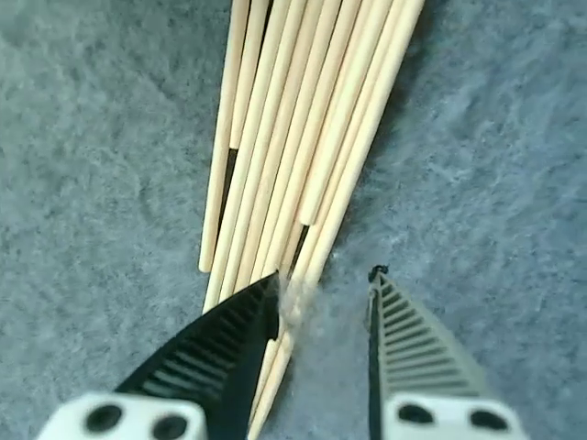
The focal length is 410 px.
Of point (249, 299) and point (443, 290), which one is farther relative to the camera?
point (443, 290)

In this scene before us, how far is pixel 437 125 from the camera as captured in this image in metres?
0.145

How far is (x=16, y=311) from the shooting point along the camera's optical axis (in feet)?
0.639

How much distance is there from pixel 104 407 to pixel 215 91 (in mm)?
114

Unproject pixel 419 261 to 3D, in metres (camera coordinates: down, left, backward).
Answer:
(0.016, -0.049, -0.158)

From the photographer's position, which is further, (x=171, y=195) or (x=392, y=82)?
(x=171, y=195)

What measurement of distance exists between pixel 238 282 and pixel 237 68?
0.083m

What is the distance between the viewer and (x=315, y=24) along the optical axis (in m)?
0.140

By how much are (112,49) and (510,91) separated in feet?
0.466

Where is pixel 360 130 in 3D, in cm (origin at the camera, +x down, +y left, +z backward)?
(-3.1, -2.4, -14.4)

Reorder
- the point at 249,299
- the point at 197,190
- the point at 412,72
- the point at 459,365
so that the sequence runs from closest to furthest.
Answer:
the point at 459,365 → the point at 249,299 → the point at 412,72 → the point at 197,190

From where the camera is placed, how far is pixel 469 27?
0.444ft

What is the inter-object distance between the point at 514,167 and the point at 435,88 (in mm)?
39

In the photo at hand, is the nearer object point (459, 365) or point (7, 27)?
point (459, 365)

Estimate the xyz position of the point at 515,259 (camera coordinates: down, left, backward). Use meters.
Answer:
(0.015, -0.082, -0.154)

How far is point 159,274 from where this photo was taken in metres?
0.178

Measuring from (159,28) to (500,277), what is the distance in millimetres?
156

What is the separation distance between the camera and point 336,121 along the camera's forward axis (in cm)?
14.4

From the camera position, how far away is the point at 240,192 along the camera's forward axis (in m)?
0.160

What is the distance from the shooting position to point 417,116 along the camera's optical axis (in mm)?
145

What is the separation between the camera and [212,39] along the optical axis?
5.85 inches

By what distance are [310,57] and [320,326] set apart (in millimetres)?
105

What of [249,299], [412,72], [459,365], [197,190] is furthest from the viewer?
[197,190]
